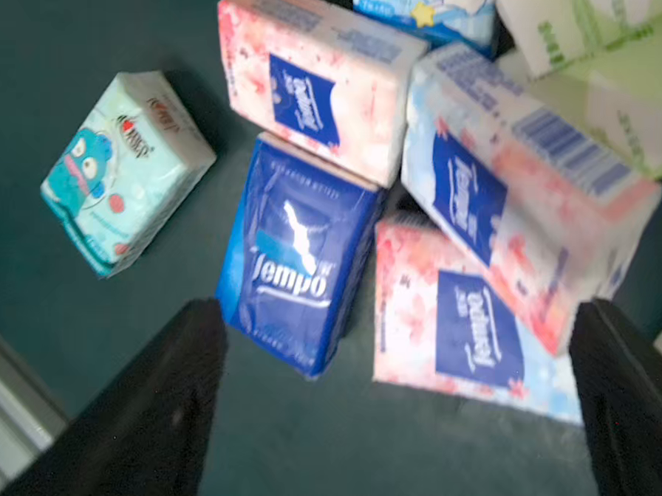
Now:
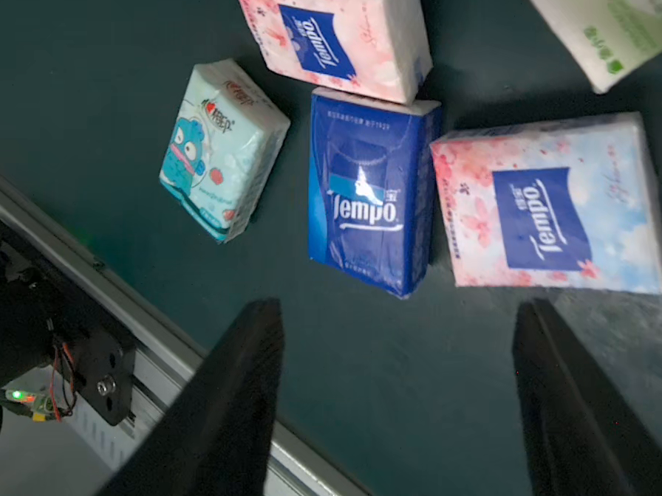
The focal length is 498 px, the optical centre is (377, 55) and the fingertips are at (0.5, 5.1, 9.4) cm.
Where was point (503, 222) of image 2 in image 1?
[440, 325]
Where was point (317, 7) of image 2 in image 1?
[317, 69]
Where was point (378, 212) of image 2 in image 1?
[305, 284]
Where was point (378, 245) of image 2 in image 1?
[298, 318]
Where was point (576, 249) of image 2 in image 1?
[509, 366]
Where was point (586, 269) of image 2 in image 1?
[515, 388]
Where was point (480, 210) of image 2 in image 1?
[418, 307]
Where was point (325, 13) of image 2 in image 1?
[325, 79]
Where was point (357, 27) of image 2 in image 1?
[359, 103]
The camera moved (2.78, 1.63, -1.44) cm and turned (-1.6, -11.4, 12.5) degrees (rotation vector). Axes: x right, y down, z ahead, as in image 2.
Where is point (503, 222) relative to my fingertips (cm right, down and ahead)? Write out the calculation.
Match in image 1: (440, 325)
Lens distortion: small
Without the rotation = (440, 325) rotated by (1.6, 11.4, -12.5) degrees = (602, 291)
Parallax in x = 602 − 503 = 99 px
Pixels from centre = 602 − 377 = 225 px
Depth = (focal length × move right − pixels from centre × move ahead) ÷ parallax = (498 × 2.78 − 225 × (-1.44)) ÷ 99 = (1384.44 − (-324)) ÷ 99 = 1708.44 ÷ 99 = 17.3 cm
Right of the camera ≈ 4.4 cm
Down from the camera ≈ 5.4 cm
Offset = (right, down, depth) − fingertips = (4.4, 5.4, 17.3) − (0.5, 5.1, 9.4) = (3.9, 0.3, 7.9) cm
Between the fingers? no
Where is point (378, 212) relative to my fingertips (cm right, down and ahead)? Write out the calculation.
Match in image 1: (305, 284)
Lens distortion: small
Without the rotation = (305, 284) rotated by (1.6, 11.4, -12.5) degrees = (453, 267)
Parallax in x = 453 − 378 = 75 px
Pixels from centre = 453 − 377 = 76 px
Depth = (focal length × move right − pixels from centre × move ahead) ÷ parallax = (498 × 2.78 − 76 × (-1.44)) ÷ 75 = (1384.44 − (-109.44)) ÷ 75 = 1493.88 ÷ 75 = 19.9 cm
Right of the camera ≈ 0.0 cm
Down from the camera ≈ 5.9 cm
Offset = (right, down, depth) − fingertips = (0.0, 5.9, 19.9) − (0.5, 5.1, 9.4) = (-0.5, 0.8, 10.5) cm
Between the fingers? no
